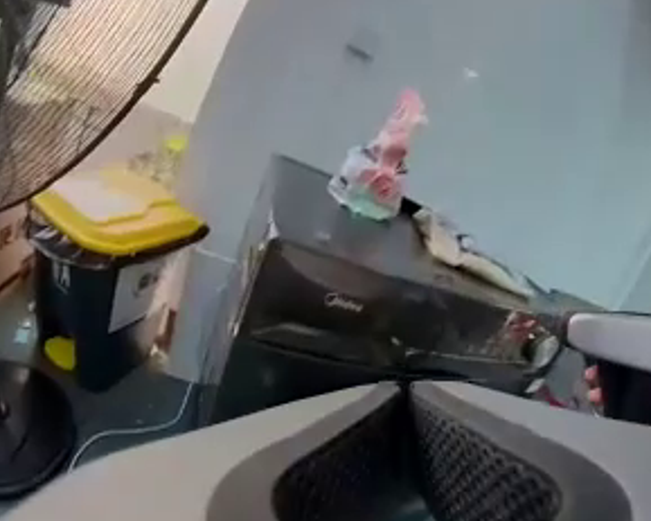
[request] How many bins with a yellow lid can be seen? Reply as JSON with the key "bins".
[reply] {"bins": 1}
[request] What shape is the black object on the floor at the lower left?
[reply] It looks round, like a disc.
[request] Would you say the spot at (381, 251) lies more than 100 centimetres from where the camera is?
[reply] No
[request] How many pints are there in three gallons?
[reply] There are 24 pints in three gallons.
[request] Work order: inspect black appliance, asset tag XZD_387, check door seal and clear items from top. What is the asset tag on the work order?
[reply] XZD_387
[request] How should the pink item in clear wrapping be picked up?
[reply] Gently, without crushing it
